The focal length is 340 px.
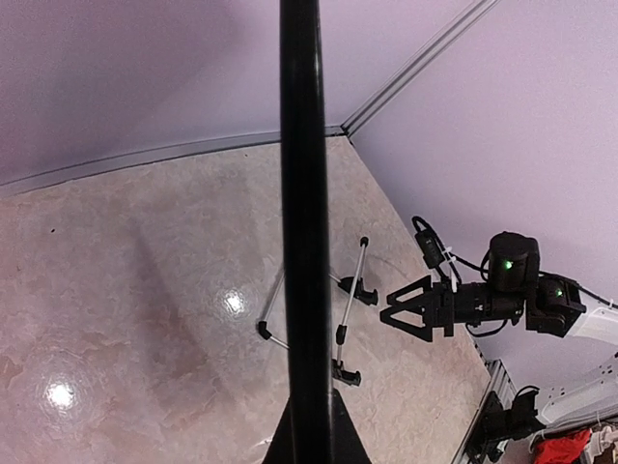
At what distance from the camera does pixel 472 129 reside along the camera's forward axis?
2.221 feet

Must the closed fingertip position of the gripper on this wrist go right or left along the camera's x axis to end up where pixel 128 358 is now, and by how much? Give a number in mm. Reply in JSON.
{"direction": "left", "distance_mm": 197}

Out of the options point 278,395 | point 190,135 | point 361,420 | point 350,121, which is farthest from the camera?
point 350,121

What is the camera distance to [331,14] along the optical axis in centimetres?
42.1

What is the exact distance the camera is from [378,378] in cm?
50.8

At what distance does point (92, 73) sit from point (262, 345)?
1.258ft

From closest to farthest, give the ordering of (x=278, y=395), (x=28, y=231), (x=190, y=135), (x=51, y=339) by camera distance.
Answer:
(x=51, y=339), (x=28, y=231), (x=278, y=395), (x=190, y=135)

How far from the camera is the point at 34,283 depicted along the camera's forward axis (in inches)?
11.16

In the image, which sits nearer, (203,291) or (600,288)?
(203,291)

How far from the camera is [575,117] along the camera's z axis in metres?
0.518

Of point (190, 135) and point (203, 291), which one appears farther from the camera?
point (190, 135)

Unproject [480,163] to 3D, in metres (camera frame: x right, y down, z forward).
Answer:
(0.380, -0.153, 0.687)

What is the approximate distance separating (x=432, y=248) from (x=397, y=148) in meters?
0.437

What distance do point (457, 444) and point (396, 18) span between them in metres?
0.799

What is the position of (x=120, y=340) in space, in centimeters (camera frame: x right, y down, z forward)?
(-20.7, 11.8, 32.0)

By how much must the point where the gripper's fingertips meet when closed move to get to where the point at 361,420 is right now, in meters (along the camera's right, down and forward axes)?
(0.076, 0.229, 0.357)

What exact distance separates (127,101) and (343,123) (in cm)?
58.5

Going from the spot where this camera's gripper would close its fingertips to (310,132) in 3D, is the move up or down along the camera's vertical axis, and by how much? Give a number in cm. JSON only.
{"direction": "up", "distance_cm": 6.6}

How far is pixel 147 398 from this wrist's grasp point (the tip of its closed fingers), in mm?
304

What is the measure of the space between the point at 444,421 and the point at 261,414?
388 millimetres

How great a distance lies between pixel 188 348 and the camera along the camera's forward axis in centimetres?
36.5

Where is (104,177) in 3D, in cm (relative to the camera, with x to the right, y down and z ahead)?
(-27.3, -7.3, 39.4)

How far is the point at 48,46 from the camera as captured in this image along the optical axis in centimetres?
21.8

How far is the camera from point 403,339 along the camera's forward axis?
1.927 ft

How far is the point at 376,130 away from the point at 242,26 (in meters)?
0.542

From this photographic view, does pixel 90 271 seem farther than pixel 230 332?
No

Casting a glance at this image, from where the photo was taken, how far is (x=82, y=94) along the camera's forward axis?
29.9 centimetres
